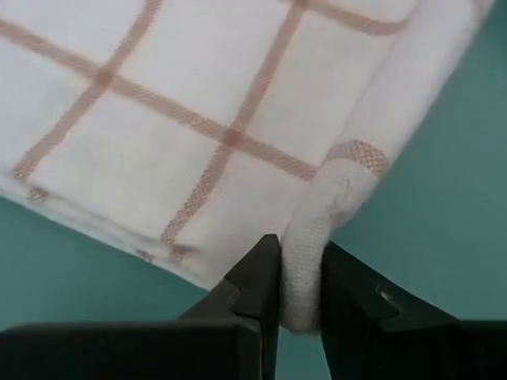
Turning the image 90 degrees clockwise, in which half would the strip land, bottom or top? top
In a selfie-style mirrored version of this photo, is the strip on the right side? yes
